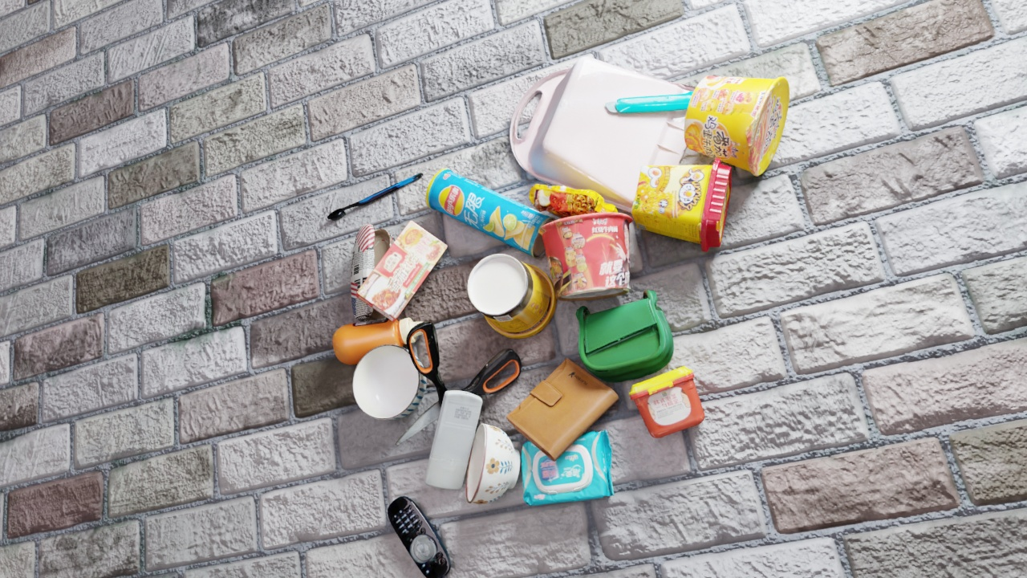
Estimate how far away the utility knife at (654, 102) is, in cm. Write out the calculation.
Opposite edges: (606, 109), (690, 100)
Physical span across the view ≈ 12.8 cm
Span in pixels = sqrt((690 - 606)^2 + (109 - 100)^2) = 84 px
Focal length ≈ 740 px
Depth = focal length * physical span / span in pixels = 740 * 12.8 / 84 = 112.8 cm
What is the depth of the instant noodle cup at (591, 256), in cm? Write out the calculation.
Opposite edges: (545, 254), (629, 254)
Physical span across the view ≈ 12.3 cm
Span in pixels = 629 - 545 = 84 px
Depth = focal length * physical span / span in pixels = 740 * 12.3 / 84 = 108.4 cm
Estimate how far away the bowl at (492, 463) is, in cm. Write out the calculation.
Opposite edges: (496, 426), (482, 503)
Physical span across the view ≈ 11.3 cm
Span in pixels = sqrt((496 - 482)^2 + (503 - 426)^2) = 78 px
Depth = focal length * physical span / span in pixels = 740 * 11.3 / 78 = 107.2 cm
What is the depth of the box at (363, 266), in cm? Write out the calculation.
Opposite edges: (375, 228), (356, 320)
Physical span across the view ≈ 15.6 cm
Span in pixels = sqrt((375 - 356)^2 + (320 - 228)^2) = 94 px
Depth = focal length * physical span / span in pixels = 740 * 15.6 / 94 = 122.8 cm
